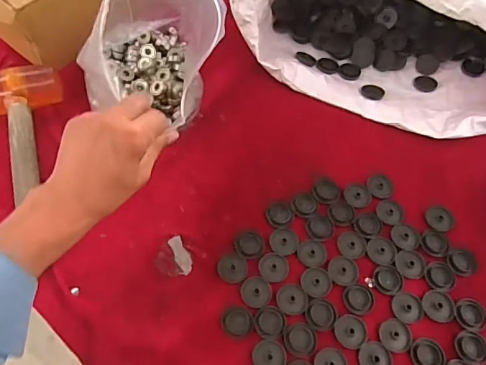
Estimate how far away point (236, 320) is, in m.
0.424
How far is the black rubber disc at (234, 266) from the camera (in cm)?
45.9
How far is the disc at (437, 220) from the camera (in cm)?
49.5
